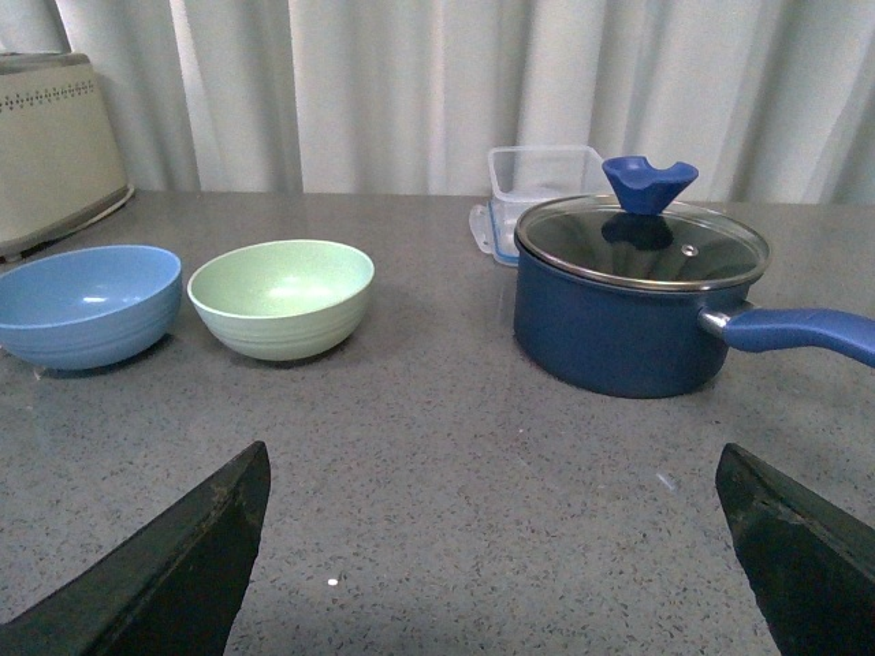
[request] Am I, at my fingertips, closer than 0.5 m to the lidded pot at column 629, row 308? True or false?
[reply] True.
